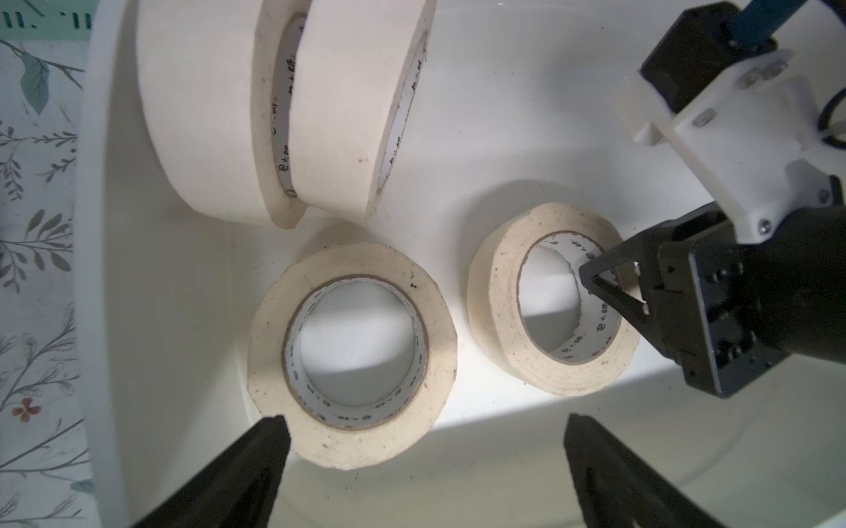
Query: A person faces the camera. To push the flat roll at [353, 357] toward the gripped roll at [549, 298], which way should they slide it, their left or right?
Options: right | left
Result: left
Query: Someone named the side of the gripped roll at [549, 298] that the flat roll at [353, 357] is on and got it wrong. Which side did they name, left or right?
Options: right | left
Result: right
